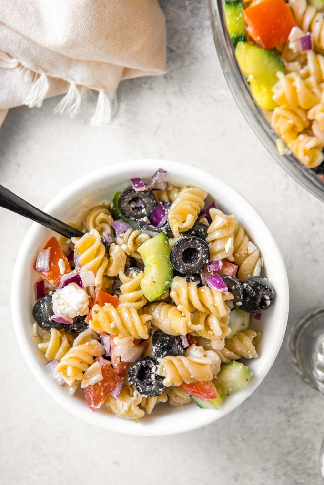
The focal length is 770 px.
If I drew a straight line from the white ceramic bowl at x=101, y=193 to the black olive slice at x=189, y=255, how long would it be? Straight line: 62 mm.
If I drew a straight line from the diced tomato at x=102, y=385 to the diced cucumber at x=259, y=71, how long would it be? Straight line: 167 mm.
If I drew a straight line from the rotini pasta spiral at x=120, y=321 to point x=29, y=69, how long would it be? Straight line: 162 mm.
If I drew a straight line from point x=239, y=90 to point x=148, y=128, how long would it be? Straight line: 104 mm.
Looking at this photo, is point x=34, y=66 or the rotini pasta spiral at x=120, y=321 farther from where the picture was taken? The farther one is point x=34, y=66.
How far back from the lens is the diced tomato at x=102, y=385? Close to 375 mm.
